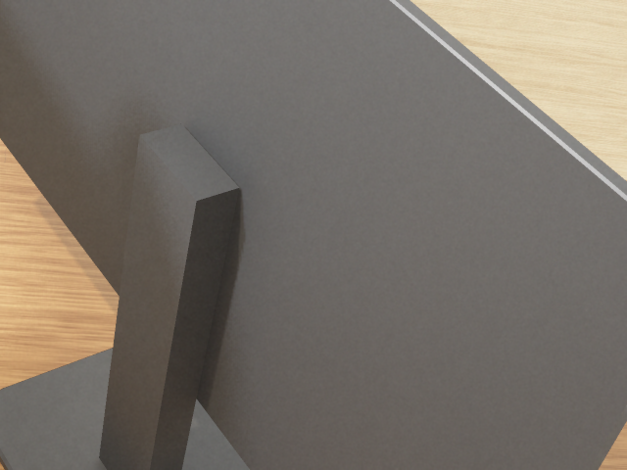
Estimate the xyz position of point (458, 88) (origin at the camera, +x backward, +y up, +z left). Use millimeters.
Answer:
(-434, 54, -54)

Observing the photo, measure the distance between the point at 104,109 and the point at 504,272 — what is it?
31.8 cm

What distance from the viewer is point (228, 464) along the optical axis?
78.7 cm

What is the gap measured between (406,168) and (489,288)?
60 millimetres

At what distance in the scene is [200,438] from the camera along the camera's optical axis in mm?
798

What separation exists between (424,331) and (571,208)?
0.11 metres

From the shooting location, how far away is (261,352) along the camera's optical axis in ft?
2.00

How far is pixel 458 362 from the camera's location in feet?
1.58

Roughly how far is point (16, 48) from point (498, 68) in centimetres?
224.9

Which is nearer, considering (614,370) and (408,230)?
(614,370)

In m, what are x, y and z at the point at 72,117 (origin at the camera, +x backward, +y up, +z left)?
(-0.718, 0.072, 0.147)

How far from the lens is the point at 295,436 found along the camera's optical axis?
1.989 ft

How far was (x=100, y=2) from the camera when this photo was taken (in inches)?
25.43

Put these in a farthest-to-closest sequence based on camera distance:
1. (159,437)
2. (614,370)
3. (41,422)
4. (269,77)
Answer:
(41,422)
(159,437)
(269,77)
(614,370)

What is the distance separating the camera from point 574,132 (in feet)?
9.01

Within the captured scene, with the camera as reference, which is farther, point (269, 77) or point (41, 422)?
point (41, 422)

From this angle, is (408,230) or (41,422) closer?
(408,230)

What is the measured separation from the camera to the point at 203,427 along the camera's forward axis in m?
0.81

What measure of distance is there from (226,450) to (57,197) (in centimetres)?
20.5

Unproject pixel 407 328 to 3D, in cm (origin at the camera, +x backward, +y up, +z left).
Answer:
(-50.2, -4.0, -4.0)

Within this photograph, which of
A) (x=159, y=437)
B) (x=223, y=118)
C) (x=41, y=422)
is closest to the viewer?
(x=223, y=118)

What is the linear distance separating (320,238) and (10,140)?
0.36 m

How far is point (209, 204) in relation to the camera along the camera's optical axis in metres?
0.57
